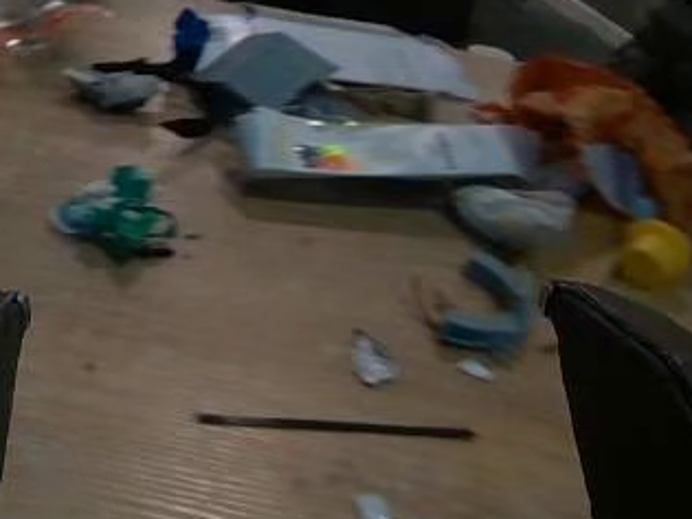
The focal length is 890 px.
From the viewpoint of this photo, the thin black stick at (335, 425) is 0.314 meters away.
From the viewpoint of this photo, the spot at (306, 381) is 0.329 meters away.
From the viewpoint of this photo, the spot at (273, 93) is 0.495 meters away.
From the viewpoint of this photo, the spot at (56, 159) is 0.427 meters away.
